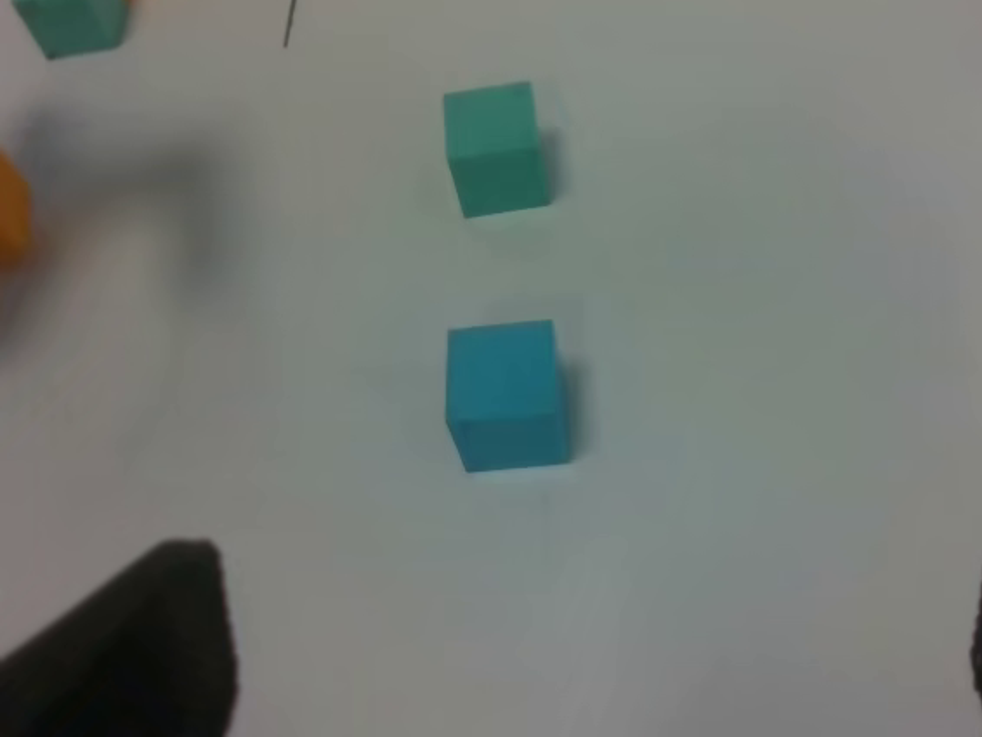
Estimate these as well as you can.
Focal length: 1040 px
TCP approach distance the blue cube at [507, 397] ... 23.3 centimeters
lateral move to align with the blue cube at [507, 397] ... Left by 1.9 centimeters
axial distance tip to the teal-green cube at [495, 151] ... 35.0 centimeters
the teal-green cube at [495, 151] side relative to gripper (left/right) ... Left
